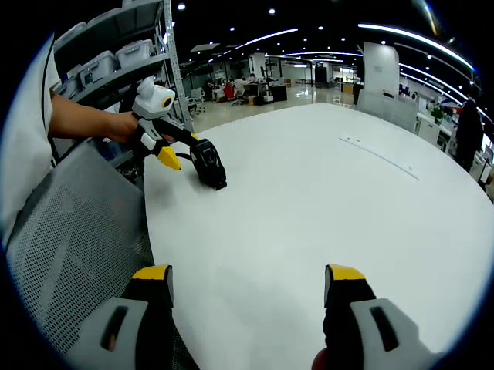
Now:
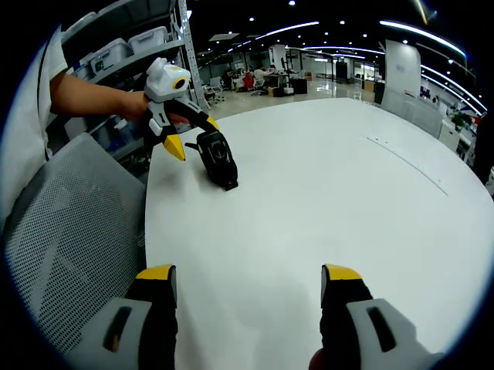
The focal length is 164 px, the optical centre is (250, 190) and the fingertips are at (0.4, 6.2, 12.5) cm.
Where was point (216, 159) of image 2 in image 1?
[208, 163]
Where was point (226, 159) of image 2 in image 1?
[216, 164]
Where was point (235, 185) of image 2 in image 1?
[224, 184]
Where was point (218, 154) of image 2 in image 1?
[209, 159]
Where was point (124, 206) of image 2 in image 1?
[126, 211]
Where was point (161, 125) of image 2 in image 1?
[155, 138]
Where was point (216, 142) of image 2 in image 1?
[207, 150]
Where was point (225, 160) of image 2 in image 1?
[215, 165]
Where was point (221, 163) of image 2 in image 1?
[212, 167]
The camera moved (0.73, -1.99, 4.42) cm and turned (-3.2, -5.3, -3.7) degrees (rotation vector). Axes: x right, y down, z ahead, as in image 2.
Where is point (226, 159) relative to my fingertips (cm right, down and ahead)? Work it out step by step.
Match in image 1: (216, 164)
Lens distortion: small
Corrected for the turn = (216, 164) rotated by (3.2, 5.3, 3.7) degrees = (233, 153)
Parallax in x = 233 - 226 = 7 px, too small to triangulate
Depth ≈ 25.3 cm
Right of the camera = (x - centre x) · depth / focal length = (226 - 250) · 25.3 / 164 = -3.7 cm
Down from the camera = (y - centre y) · depth / focal length = (159 - 190) · 25.3 / 164 = -4.8 cm
From the fingertips = (right, down, depth) - fingertips = (-3.7, -4.8, 25.3) - (0.4, 6.2, 12.5) = (-4.1, -11.0, 12.8) cm
Would the fingertips close on that exact spot? no
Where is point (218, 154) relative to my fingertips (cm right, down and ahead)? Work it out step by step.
Match in image 1: (209, 159)
Lens distortion: small
Corrected for the turn = (209, 159) rotated by (3.2, 5.3, 3.7) degrees = (227, 148)
Parallax in x = 227 - 218 = 9 px, too small to triangulate
Depth ≈ 24.7 cm
Right of the camera ≈ -5.0 cm
Down from the camera ≈ -5.6 cm
From the fingertips = (right, down, depth) - fingertips = (-5.0, -5.6, 24.7) - (0.4, 6.2, 12.5) = (-5.4, -11.8, 12.2) cm
Would the fingertips close on that exact spot? no
